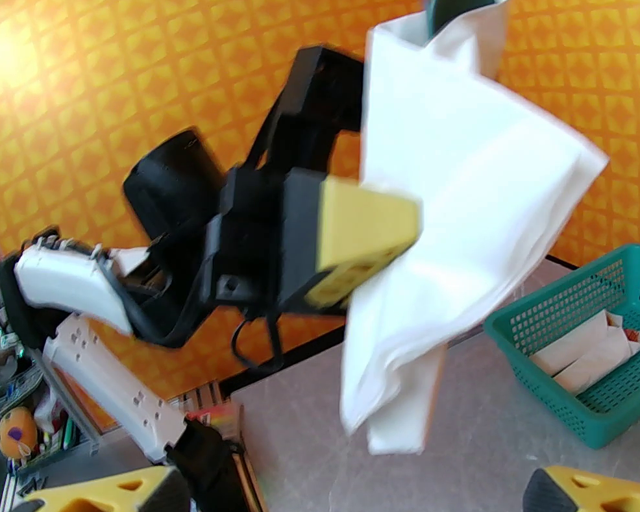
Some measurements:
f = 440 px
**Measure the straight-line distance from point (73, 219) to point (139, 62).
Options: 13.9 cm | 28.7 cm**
28.7 cm

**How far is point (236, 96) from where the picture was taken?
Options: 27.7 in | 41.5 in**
27.7 in

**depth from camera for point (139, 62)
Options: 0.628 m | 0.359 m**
0.628 m

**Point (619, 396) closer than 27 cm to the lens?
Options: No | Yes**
No

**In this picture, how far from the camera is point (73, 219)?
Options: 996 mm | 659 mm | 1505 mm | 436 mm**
659 mm

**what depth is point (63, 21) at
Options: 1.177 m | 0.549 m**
0.549 m

